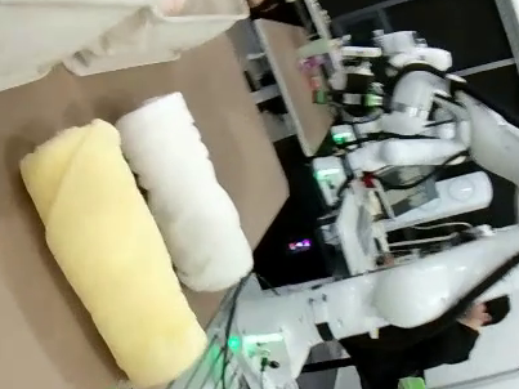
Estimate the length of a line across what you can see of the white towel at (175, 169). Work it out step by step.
Real size ≈ 21.2 cm
Opposite edges: (146, 102), (227, 288)
Apparent size = √((227 − 146)² + (288 − 102)²) = 203 px
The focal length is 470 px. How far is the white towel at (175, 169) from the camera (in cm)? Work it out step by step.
Distance = focal length × real size / apparent size = 470 × 21.2 / 203 = 49.1 cm
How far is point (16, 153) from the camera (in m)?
0.34
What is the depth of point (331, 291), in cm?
88.1
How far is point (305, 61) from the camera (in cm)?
213.7
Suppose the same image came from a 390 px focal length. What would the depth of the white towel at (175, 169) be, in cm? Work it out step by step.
Distance = focal length × real size / apparent size = 390 × 21.2 / 203 = 40.7 cm
